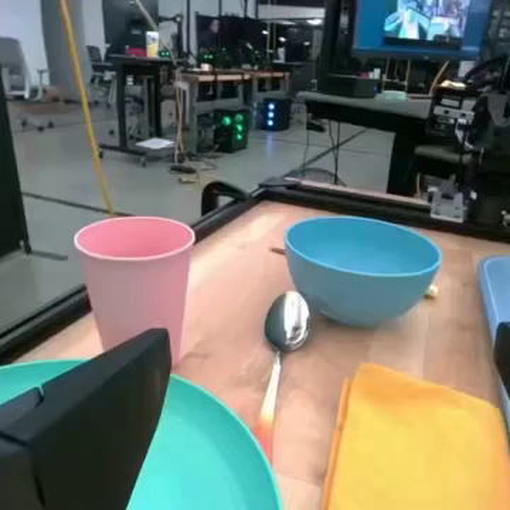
> Would turning the camera to the right make the yellow napkin at pixel <420, 446> drift toward the edge of the frame? Format: JSON
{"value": "no"}
> To get the yellow napkin at pixel <420, 446> centred in the shot as soon as possible, should the camera turn right or left? Format: JSON
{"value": "right"}
